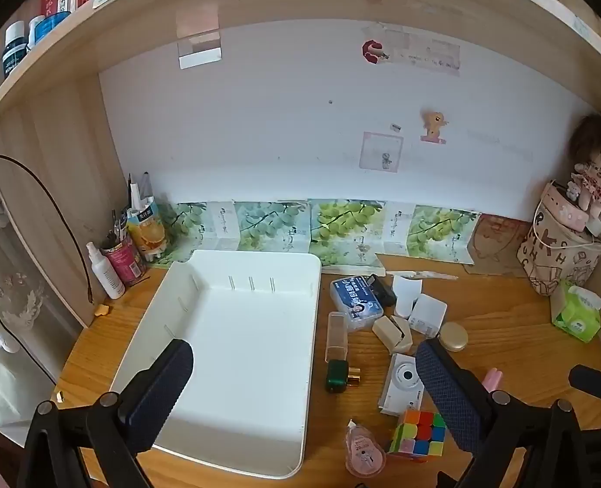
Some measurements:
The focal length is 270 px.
The camera depth at the empty white tray near (214,443) is 25.3 cm.
Measured from the camera, the farther of the pen cup near (125,257) and pixel (183,198) is pixel (183,198).
Pixel (239,67) has a depth from the camera of 36.5 cm.
Taking depth into account, the pen cup near (125,257) and pixel (285,229) are 33.9 cm apart.
Comparing pixel (289,93) with pixel (285,229), the object at greater depth is pixel (285,229).
The estimated depth of pixel (190,126) from the camera is 43.5 cm.
The range from the camera to pixel (321,226) is 54.2 cm.
